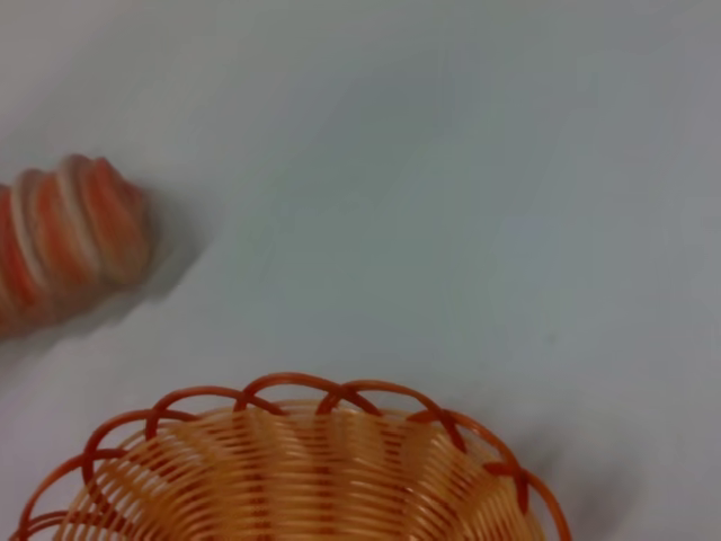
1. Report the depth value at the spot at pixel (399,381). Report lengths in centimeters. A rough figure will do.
I'd estimate 26 centimeters.
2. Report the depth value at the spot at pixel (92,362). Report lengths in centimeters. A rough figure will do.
I'd estimate 29 centimeters.
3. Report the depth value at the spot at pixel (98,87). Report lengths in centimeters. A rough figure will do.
I'd estimate 35 centimeters.
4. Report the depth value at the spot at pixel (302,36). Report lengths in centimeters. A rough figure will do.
I'd estimate 33 centimeters.
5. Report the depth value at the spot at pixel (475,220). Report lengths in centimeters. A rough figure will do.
I'd estimate 27 centimeters.
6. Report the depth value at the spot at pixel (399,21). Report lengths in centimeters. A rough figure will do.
I'd estimate 32 centimeters.
